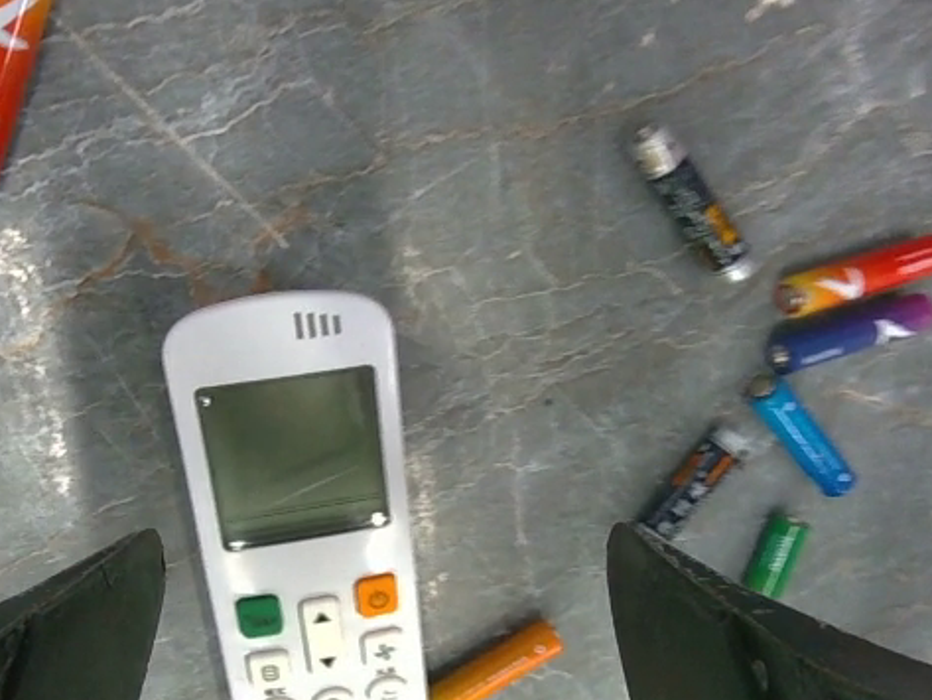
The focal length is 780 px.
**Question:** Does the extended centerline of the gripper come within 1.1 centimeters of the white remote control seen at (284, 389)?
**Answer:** no

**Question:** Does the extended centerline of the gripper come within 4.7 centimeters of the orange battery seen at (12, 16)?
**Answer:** no

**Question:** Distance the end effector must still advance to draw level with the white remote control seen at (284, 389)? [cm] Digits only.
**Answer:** 2.8

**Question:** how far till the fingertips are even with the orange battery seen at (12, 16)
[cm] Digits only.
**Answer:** 6.3

